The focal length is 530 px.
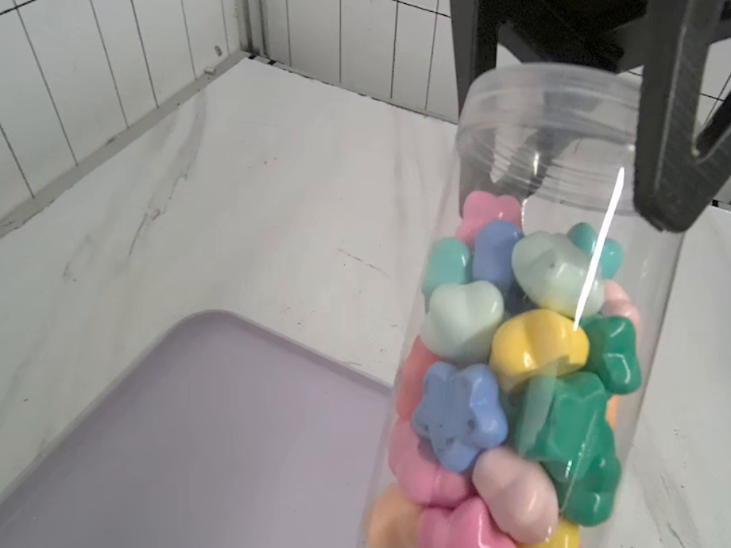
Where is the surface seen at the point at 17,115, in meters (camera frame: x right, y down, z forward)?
(-0.298, -0.128, 0.522)

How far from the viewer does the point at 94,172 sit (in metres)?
0.57

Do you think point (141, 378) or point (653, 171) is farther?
point (141, 378)

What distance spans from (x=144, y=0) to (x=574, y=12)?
561 mm

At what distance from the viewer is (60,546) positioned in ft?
1.08

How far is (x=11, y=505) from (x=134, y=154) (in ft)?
1.15

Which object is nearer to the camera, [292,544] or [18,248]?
[292,544]

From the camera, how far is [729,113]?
11.0cm

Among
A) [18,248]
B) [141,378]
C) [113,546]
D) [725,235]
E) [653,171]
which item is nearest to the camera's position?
[653,171]

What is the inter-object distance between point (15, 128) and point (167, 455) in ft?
1.08

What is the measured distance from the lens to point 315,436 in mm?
380

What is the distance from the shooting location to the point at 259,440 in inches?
14.80

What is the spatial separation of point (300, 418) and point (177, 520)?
0.10 meters

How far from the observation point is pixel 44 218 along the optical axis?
0.52 m

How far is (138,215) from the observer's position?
532 mm

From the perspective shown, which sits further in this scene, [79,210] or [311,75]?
[311,75]

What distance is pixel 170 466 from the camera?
362 millimetres

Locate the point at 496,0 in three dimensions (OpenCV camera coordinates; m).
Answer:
(0.042, -0.079, 0.167)

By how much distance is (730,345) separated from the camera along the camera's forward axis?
1.515ft

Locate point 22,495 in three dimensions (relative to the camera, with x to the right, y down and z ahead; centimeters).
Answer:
(-20.4, 12.7, 34.8)

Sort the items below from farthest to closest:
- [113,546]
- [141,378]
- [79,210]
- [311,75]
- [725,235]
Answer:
[311,75] > [725,235] > [79,210] > [141,378] > [113,546]

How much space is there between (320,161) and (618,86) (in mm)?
515

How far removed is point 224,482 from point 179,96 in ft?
1.59
